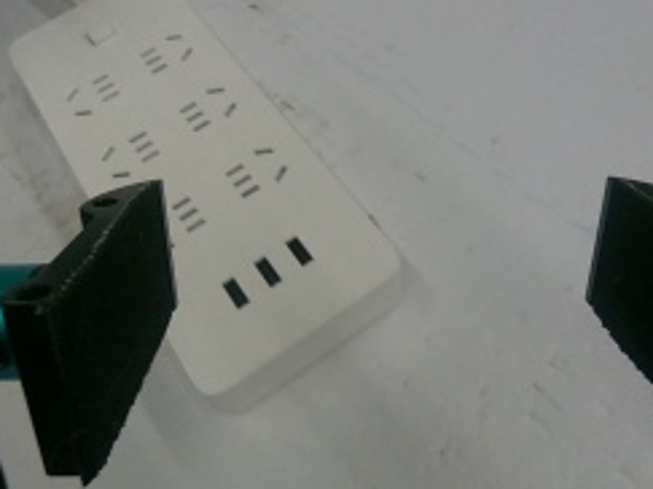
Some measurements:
In terms of distance to the camera, between the power strip at (197, 178) and the point at (87, 433) the larger belongs to the power strip at (197, 178).
The range from the camera to the point at (116, 390) is 3.4 in.
The real-world distance between the point at (579, 194) and the point at (640, 398) is approximately 3.4 in.
Looking at the point at (640, 398) and the point at (579, 194), the one further back is the point at (579, 194).
The point at (415, 229) has a depth from the camera of 9.8 in.
The depth at the point at (208, 331) is 8.2 in.
As the crow flies, the power strip at (197, 178) to the point at (116, 390) is 6.3 in.
